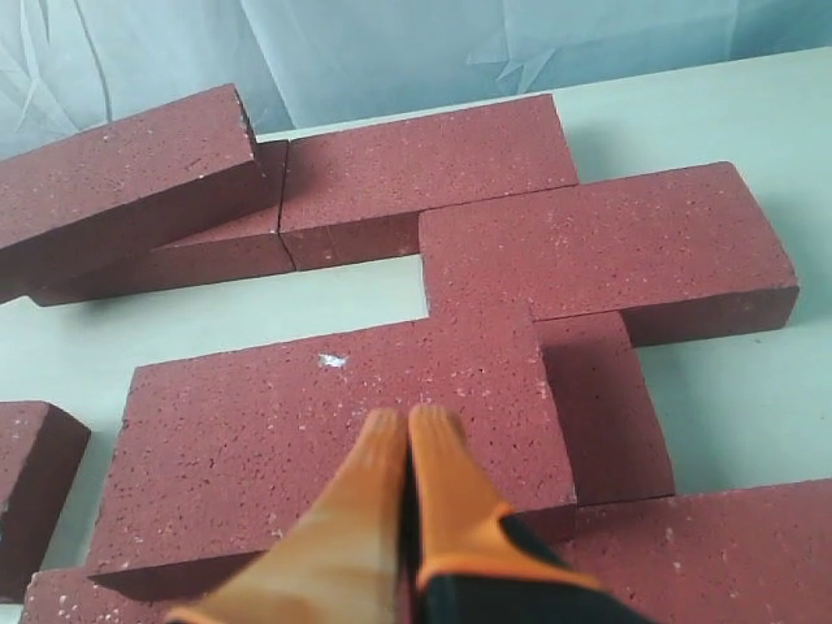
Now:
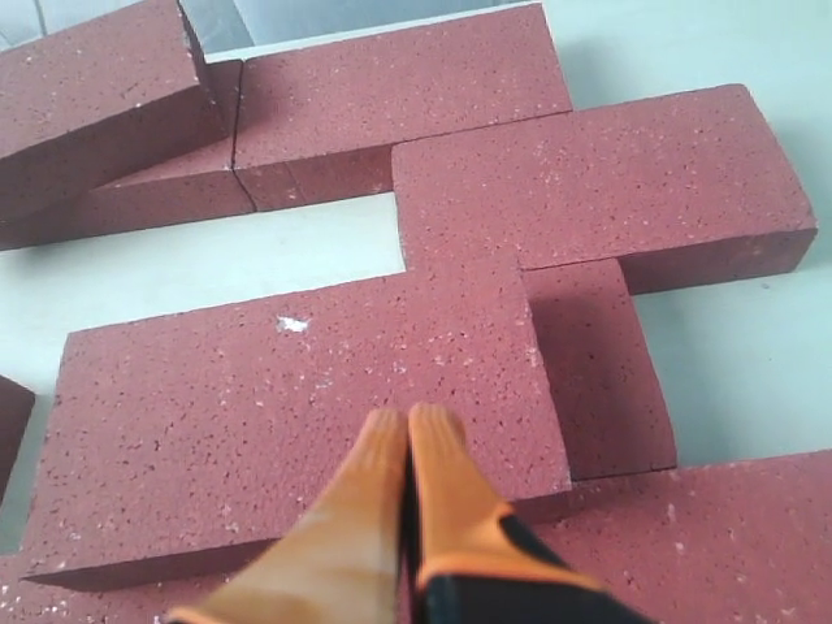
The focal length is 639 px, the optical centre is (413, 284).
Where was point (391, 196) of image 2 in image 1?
[417, 257]
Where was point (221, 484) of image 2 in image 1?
[268, 496]
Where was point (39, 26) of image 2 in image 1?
[106, 113]
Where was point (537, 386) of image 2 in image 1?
[547, 415]
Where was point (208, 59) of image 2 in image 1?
[259, 139]
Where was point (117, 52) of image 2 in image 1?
[183, 132]
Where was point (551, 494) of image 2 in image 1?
[559, 506]
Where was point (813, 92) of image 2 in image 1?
[797, 171]
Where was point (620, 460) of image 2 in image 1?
[623, 488]
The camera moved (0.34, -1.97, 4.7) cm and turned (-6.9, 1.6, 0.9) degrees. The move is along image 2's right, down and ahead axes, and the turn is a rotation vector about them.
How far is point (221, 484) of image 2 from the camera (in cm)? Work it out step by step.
In image 1: (268, 496)
Lens distortion: small
Corrected for the turn = (268, 496) rotated by (6.9, -1.6, -0.9) degrees = (257, 417)
Disparity in y = 417 - 484 = -67 px
Pixels from centre = 417 - 284 = 133 px
Depth = (focal length * move down - pixels from centre * move ahead) / disparity = (639 * (-1.97) - 133 * 4.7) / (-67) = (-1258.83 - 625.1) / (-67) = -1883.93 / (-67) = 28.1 cm
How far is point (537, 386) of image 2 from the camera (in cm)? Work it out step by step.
In image 1: (547, 415)
Lens distortion: small
Corrected for the turn = (547, 415) rotated by (6.9, -1.6, -0.9) degrees = (528, 334)
Disparity in y = 334 - 386 = -52 px
Pixels from centre = 334 - 284 = 50 px
Depth = (focal length * move down - pixels from centre * move ahead) / disparity = (639 * (-1.97) - 50 * 4.7) / (-52) = (-1258.83 - 235) / (-52) = -1493.83 / (-52) = 28.7 cm
